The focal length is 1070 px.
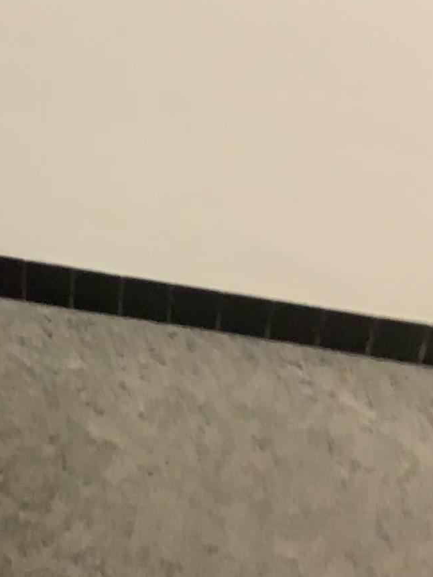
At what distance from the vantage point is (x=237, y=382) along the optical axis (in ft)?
6.62

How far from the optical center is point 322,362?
6.86ft

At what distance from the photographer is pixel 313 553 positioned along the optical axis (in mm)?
1692

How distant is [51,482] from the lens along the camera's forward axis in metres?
1.75

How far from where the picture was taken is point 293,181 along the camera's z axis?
1936 mm

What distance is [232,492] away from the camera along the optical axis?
1.78 meters

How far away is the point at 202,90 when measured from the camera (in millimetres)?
1861

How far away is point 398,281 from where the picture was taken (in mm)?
2030

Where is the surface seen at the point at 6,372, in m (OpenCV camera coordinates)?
(-0.39, 0.16, 1.98)

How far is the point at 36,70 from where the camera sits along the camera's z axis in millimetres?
1873
